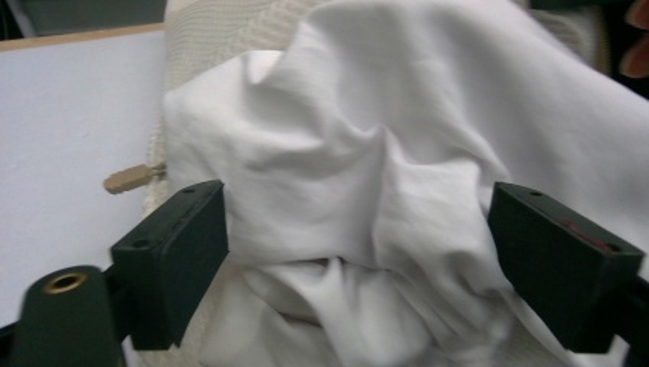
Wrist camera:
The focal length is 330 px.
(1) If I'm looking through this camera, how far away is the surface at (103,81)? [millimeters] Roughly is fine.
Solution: About 291 mm from the camera.
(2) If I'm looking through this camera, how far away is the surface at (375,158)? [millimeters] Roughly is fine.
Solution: About 108 mm from the camera.
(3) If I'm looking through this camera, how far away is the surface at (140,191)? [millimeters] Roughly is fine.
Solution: About 203 mm from the camera.
